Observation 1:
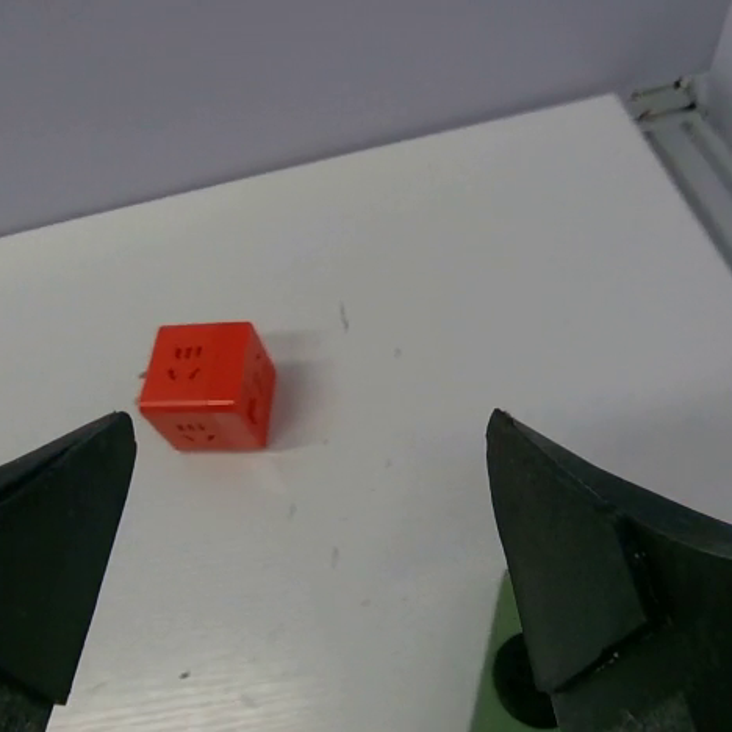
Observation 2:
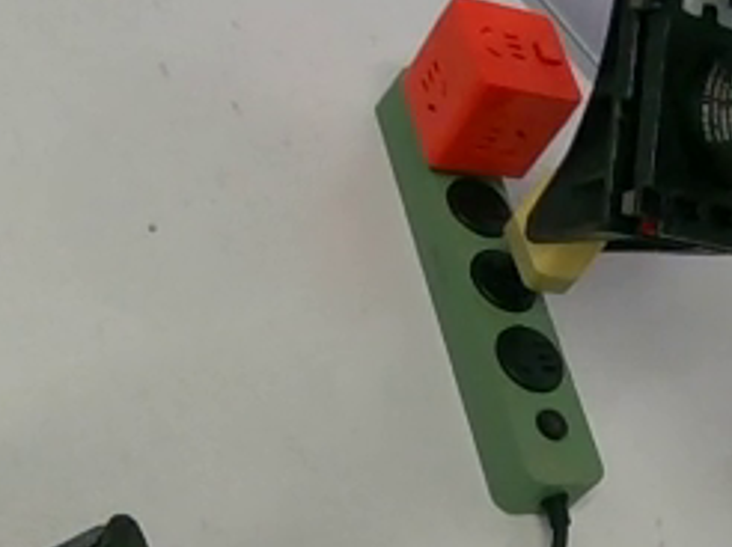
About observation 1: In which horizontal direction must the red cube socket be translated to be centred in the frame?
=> right
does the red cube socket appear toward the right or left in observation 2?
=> right
